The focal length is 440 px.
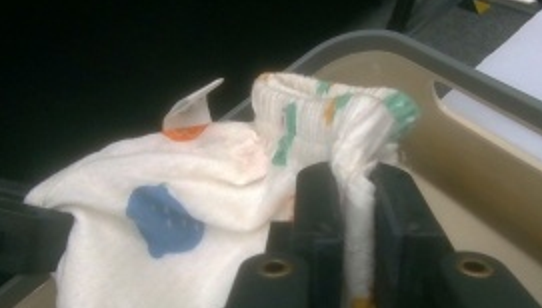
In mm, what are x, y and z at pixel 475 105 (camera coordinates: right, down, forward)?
(138, -33, 283)

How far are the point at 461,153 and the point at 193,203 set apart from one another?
0.507 ft

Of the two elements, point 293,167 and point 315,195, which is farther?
point 293,167

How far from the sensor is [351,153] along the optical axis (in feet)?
0.32

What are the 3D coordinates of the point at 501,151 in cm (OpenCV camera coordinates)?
(11.3, -0.2, 20.4)

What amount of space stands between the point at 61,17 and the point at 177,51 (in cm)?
25.7

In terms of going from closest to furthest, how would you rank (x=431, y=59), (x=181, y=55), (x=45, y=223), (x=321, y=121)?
1. (x=321, y=121)
2. (x=45, y=223)
3. (x=431, y=59)
4. (x=181, y=55)

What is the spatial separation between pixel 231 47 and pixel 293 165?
1066 millimetres

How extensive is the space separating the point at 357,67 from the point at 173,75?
2.930 ft

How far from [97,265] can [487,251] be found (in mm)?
189

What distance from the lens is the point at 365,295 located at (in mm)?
87

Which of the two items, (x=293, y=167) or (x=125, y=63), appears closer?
(x=293, y=167)

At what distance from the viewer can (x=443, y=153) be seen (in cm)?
24.4

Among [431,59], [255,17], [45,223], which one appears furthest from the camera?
[255,17]

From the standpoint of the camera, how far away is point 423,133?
0.822ft

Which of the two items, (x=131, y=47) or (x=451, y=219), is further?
(x=131, y=47)

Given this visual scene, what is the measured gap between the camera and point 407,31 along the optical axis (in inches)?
51.67

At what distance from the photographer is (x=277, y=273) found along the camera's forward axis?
0.236 ft

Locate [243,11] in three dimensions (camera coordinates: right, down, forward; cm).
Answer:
(-6.7, -36.1, 112.1)

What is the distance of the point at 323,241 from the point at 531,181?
0.16 meters

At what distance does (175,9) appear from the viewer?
1.01 m

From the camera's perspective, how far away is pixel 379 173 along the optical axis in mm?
93

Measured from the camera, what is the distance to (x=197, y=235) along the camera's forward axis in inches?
5.84
